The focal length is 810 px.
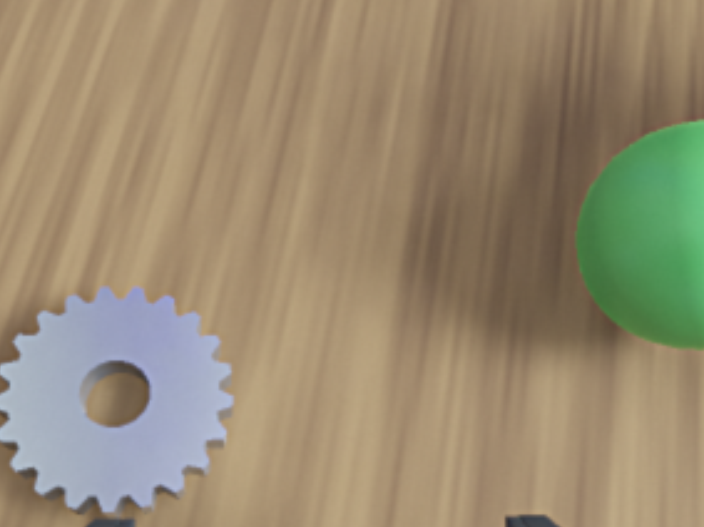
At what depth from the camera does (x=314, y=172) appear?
0.217 meters

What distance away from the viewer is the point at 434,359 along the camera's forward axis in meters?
0.199

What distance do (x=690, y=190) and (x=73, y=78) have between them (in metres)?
0.156

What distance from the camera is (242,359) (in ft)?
0.628

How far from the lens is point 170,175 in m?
0.211

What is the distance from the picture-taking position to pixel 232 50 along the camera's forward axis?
0.231 meters

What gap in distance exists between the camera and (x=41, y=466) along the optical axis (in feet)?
0.542

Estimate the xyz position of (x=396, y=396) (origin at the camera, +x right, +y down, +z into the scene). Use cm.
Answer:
(1.1, 3.2, 19.3)

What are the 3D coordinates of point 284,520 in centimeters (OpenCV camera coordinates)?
(-1.5, 5.7, 17.6)

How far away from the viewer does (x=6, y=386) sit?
18.1 centimetres

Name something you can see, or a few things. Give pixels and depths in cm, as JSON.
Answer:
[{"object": "ball", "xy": [702, 234], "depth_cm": 16.8}, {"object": "gear", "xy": [90, 359], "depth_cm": 17.7}]

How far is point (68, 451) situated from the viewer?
167mm
